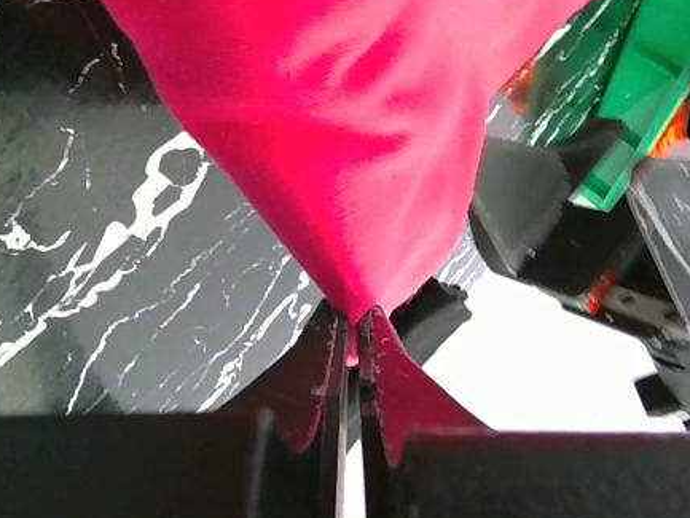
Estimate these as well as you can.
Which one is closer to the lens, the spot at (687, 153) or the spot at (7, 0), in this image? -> the spot at (7, 0)
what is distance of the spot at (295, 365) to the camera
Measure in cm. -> roughly 10.4 centimetres
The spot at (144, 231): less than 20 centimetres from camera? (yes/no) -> yes
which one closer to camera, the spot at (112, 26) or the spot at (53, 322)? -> the spot at (112, 26)
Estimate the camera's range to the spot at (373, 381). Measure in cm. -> roughly 9.7 centimetres
